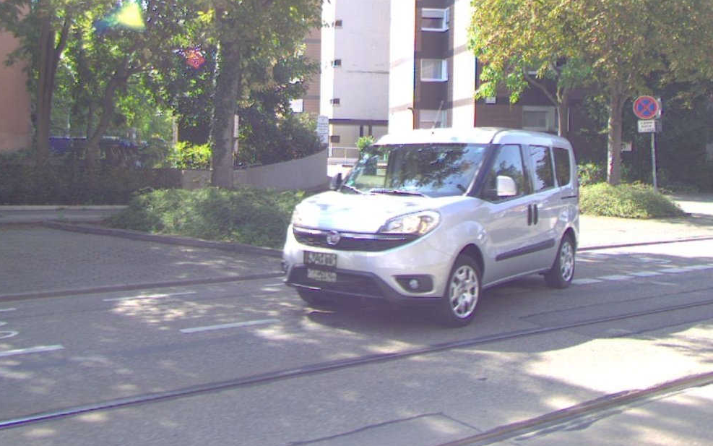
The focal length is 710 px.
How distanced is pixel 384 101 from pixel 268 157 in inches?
973

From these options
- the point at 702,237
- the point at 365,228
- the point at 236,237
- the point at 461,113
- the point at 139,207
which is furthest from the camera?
the point at 461,113

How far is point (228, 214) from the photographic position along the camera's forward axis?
459 inches

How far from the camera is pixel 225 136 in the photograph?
43.0ft

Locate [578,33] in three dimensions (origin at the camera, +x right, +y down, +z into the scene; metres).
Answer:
(6.23, -5.19, 20.73)

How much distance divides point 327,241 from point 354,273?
370 millimetres

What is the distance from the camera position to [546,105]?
3743 centimetres

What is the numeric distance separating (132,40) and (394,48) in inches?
1051

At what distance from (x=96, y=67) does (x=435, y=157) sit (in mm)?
16058

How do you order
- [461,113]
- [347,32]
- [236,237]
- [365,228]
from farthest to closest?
[347,32] → [461,113] → [236,237] → [365,228]

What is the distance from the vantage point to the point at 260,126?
26.3m

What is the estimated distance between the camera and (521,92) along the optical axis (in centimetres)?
3718

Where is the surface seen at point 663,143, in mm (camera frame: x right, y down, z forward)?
(12825, -3293, 31725)

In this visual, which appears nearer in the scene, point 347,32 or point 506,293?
point 506,293

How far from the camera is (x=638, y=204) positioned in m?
19.5

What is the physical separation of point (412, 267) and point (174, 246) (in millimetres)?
5144

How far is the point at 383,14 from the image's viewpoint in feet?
170

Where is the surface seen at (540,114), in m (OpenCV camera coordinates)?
(9.31, -5.37, 37.57)

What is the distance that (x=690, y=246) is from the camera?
512 inches

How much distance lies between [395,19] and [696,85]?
19.0m

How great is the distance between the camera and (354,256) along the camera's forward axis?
21.2 ft

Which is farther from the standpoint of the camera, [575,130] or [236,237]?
[575,130]

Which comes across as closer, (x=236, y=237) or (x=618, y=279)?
(x=618, y=279)
